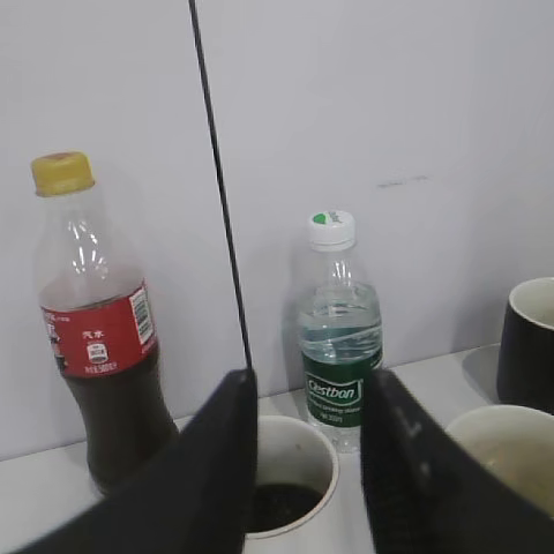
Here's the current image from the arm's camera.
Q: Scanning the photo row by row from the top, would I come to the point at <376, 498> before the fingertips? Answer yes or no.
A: No.
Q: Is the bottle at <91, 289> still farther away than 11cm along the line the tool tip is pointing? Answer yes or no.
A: Yes.
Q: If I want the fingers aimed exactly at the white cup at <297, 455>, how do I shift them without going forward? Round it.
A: In the wrist camera view, aligning the jaws with the white cup at <297, 455> takes a move of 0cm to the left and 15cm down.
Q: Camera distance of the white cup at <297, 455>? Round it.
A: Looking through the camera, the white cup at <297, 455> is about 33cm away.
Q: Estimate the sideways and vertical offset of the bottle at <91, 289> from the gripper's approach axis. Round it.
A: The sideways and vertical offset from the gripper's axis to the bottle at <91, 289> is 12cm to the left and 6cm down.
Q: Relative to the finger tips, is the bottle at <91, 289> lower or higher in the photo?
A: In the photo, the bottle at <91, 289> appears higher than the finger tips.
